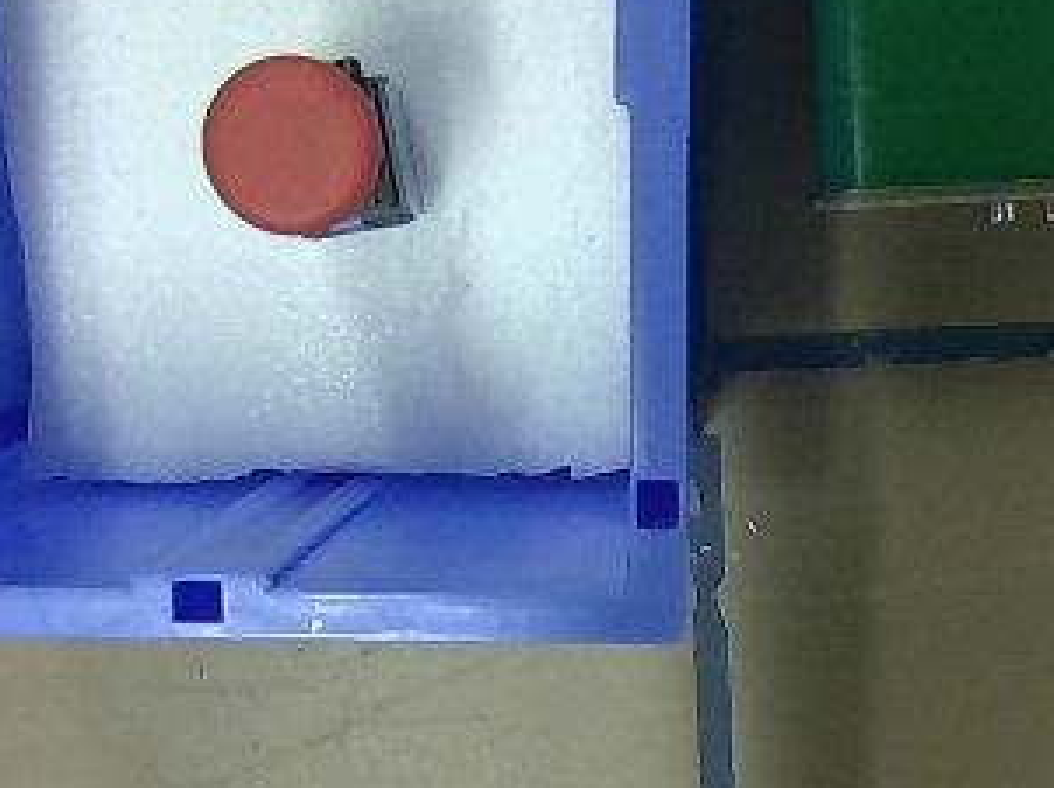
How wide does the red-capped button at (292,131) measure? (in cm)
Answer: Close to 3.9 cm.
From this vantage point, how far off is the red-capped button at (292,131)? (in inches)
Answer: It's roughly 14.1 in from the lens.
